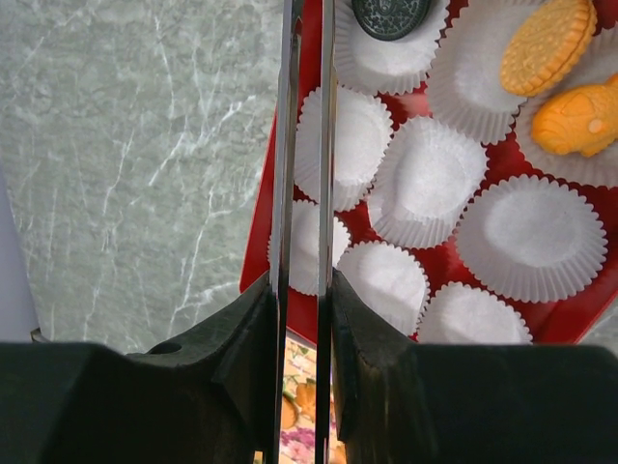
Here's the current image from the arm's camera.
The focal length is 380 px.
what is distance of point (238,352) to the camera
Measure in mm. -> The depth is 78 millimetres.
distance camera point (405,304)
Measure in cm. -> The camera is 29.2 centimetres from point (405,304).
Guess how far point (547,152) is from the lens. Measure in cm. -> Point (547,152) sits about 20.1 centimetres away.
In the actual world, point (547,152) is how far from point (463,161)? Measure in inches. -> Best guess: 1.7 inches.
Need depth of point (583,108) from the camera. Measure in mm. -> 185 millimetres or so.
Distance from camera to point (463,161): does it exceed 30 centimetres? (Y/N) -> N.
